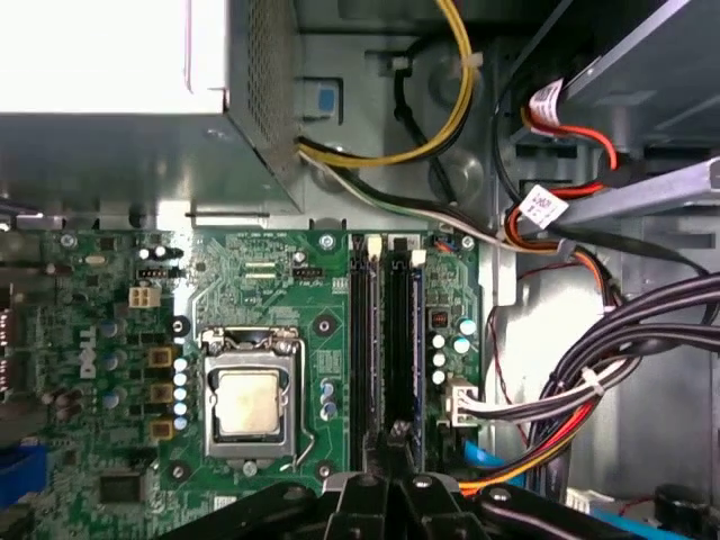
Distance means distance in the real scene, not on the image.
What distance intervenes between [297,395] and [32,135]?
0.537 ft

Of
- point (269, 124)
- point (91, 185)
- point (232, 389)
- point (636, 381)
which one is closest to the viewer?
point (269, 124)

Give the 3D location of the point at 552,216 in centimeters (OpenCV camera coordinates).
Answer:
(7.1, -2.2, 16.2)

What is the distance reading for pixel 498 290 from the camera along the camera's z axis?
0.238 m

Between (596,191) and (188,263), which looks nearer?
(596,191)

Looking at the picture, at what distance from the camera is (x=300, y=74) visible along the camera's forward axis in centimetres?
23.0

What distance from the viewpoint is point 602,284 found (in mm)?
198

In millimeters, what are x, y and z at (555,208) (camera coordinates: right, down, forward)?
(69, -24, 157)

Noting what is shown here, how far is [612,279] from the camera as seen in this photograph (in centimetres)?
20.2

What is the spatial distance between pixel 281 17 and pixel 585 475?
277 millimetres

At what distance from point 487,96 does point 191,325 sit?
0.201 metres

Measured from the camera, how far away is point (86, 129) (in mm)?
99

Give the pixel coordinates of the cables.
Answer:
[608, 371]

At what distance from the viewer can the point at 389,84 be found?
0.798 feet

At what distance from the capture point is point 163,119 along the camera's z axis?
93 mm

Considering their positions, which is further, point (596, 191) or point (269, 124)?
point (596, 191)

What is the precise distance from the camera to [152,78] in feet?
0.289

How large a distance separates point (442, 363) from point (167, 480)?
154 millimetres
